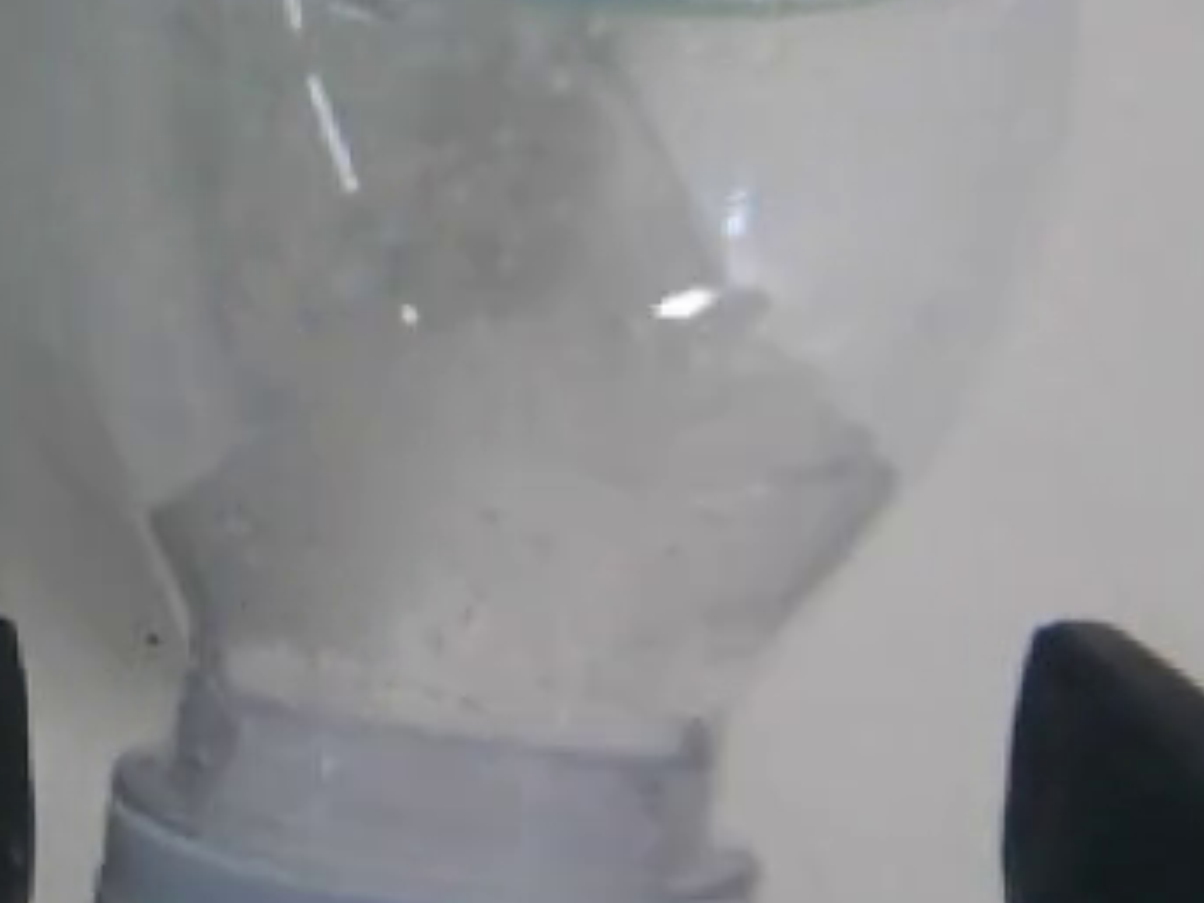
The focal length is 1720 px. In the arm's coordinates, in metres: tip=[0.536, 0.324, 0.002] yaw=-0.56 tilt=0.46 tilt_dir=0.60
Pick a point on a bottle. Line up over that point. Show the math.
Bottle: at (768, 61)
Going straight down, the gripper lands at: (507, 722)
Error right in the image ≈ 0.030 m
Error up in the image ≈ 0.053 m
Image right, in the arm's axes = (cos(yaw), sin(yaw)) = (cos(-0.56), sin(-0.56)) = (0.847, -0.531)
Image up, in the arm's axes = (-sin(yaw), cos(yaw)) = (0.531, 0.847)
Move = error right · image right + error up · image up = 0.030 · (0.847, -0.531) + 0.053 · (0.531, 0.847) = (0.054, 0.029) m
New position = tip + move = (0.536, 0.324) + (0.054, 0.029) = (0.590, 0.353) m
Length of the move = √(0.054² + 0.029²) = 0.061 m
Lined up already (within 0.02 m)? 0.061 ≥ 0.02, so no
